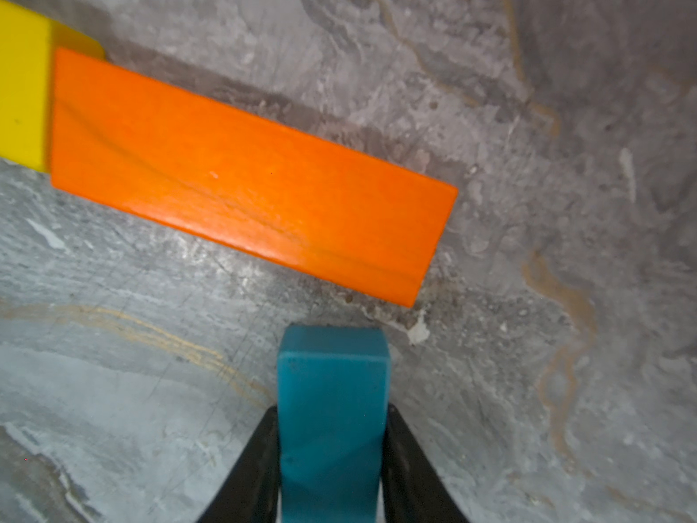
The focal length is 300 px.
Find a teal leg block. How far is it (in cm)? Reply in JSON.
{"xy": [334, 365], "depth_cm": 7.5}
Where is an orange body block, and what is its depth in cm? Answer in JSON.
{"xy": [154, 151], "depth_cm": 6.6}
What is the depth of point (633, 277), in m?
0.082
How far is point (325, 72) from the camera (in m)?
0.073
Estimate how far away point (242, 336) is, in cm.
9.2
